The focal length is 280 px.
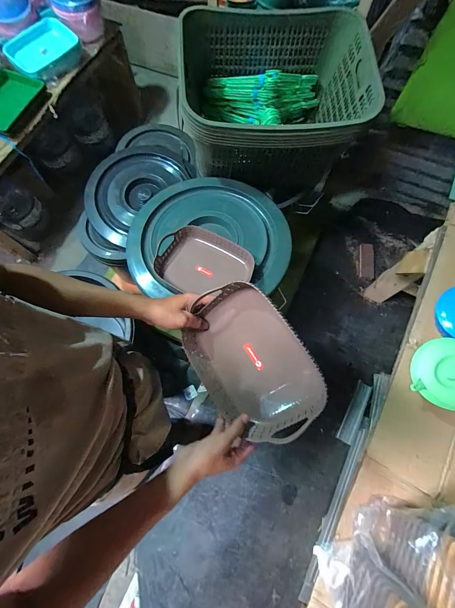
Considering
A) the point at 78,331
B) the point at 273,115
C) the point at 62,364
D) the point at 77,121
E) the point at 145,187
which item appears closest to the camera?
the point at 62,364

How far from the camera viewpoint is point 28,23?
119.2 cm

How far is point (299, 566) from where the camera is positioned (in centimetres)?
111.4

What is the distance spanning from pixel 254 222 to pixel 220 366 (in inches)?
19.78

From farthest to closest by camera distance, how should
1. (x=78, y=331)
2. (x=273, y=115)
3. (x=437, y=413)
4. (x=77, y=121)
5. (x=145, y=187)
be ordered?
(x=77, y=121) → (x=145, y=187) → (x=273, y=115) → (x=437, y=413) → (x=78, y=331)

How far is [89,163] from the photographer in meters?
1.599

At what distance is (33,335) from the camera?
0.315 m

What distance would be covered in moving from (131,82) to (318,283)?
1604 millimetres

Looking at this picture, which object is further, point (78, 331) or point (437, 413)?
point (437, 413)

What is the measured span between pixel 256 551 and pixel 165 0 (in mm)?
2928

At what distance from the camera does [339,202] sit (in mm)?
1616

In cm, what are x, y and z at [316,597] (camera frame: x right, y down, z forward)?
(20.8, 68.6, 64.4)

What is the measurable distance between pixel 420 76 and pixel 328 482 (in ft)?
5.321

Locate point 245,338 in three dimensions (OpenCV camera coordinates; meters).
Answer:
(0.033, 0.065, 0.526)

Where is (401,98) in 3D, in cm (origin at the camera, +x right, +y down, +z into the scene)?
(66.3, -78.2, 108.9)

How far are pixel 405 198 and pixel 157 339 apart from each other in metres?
1.517

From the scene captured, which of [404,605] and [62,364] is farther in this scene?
[404,605]

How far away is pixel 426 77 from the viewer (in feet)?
3.339

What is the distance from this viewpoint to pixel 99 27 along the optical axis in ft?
4.047

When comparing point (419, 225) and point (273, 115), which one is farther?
point (419, 225)

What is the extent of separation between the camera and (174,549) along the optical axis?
113.5 centimetres

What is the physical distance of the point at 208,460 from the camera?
0.438 metres

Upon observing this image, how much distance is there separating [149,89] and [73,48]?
0.702 m
